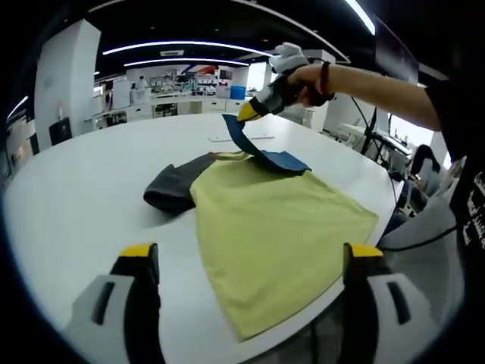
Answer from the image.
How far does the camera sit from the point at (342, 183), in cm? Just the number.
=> 42.3
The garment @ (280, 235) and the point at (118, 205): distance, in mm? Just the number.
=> 322
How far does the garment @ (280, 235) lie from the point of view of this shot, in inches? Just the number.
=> 9.7
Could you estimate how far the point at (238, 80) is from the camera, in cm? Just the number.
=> 628.2
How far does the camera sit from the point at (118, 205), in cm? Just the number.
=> 24.4
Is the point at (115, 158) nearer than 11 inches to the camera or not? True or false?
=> false
